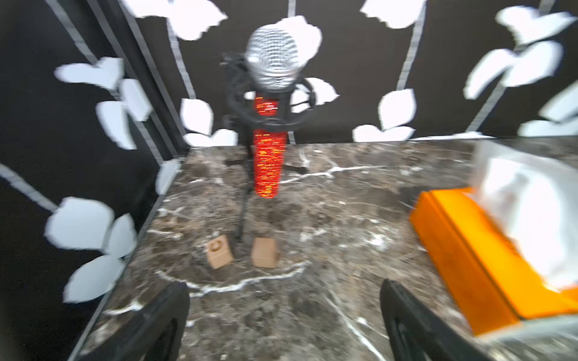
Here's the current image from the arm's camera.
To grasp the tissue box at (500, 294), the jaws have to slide right.
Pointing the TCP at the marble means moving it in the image down.
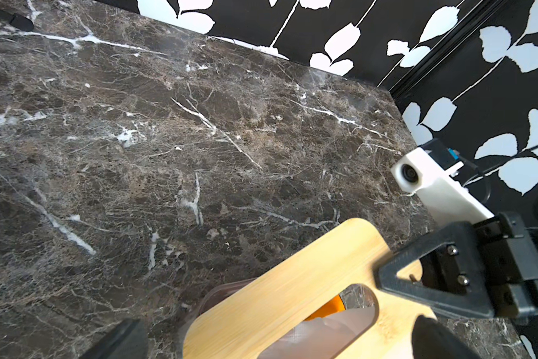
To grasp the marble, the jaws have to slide left.
